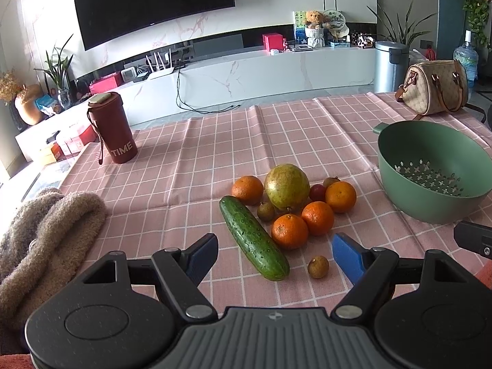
[request] Moving the beige handbag away from the photo's centre by pulling: which side is the puller on, left or right?
[reply] right
[request] Someone sees this photo directly on a screen. Which half, right or left, should they look at to find the beige handbag?
[reply] right
[request] In image pixels, stepping by dx = x of the large green-yellow fruit located at (286, 185) minus x of the green colander moves you which way, left or right?
[reply] left
[request] To tow the green colander over to the large green-yellow fruit located at (286, 185), which way should the robot drag it, right or left?
[reply] left
